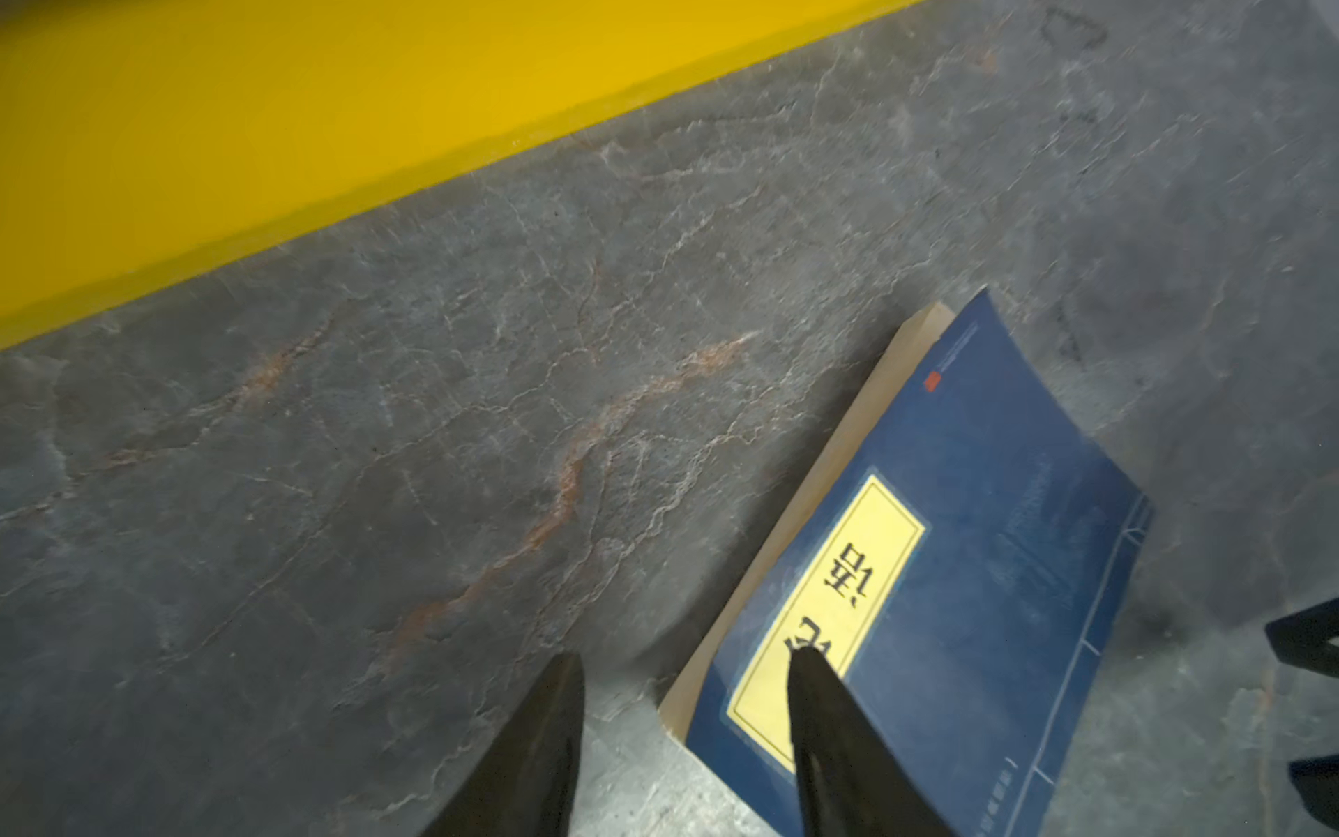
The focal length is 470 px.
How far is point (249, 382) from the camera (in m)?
0.167
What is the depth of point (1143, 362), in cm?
23.3
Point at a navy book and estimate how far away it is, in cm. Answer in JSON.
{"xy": [946, 562], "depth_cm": 17.5}
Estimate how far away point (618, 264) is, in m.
0.201
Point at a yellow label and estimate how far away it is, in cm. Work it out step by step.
Location: (844, 588)
Edges: (787, 598), (864, 640)
Size in pixels = sqrt((864 - 787)**2 + (640 - 598)**2) = 88 px
True size ~ 3.1 cm
Depth = focal length * true size / size in pixels = 470 * 3.1 / 88 = 16.6 cm
